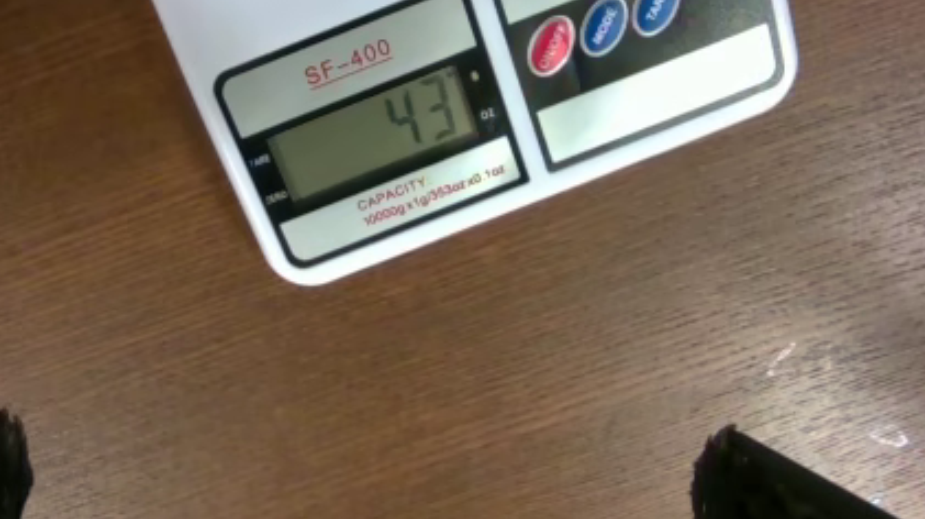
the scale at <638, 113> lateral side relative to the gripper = right
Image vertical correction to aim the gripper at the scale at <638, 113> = up
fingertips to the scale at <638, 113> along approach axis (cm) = 11
